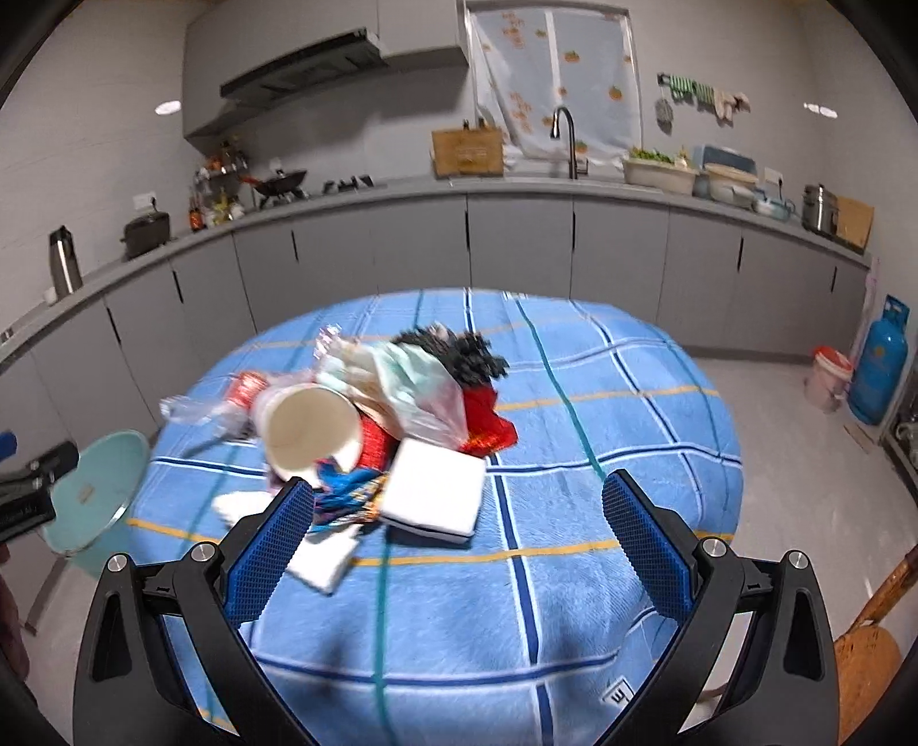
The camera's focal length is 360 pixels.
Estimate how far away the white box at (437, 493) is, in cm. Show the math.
Physical span ≈ 5.8 cm
Edges: (386, 479), (480, 505)
Apparent span = sqrt((480 - 386)^2 + (505 - 479)^2) = 98 px
Depth = focal length * physical span / apparent span = 360 * 5.8 / 98 = 21.3 cm
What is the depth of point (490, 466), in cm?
26.2
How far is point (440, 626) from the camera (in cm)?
15.1
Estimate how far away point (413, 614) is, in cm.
15.8
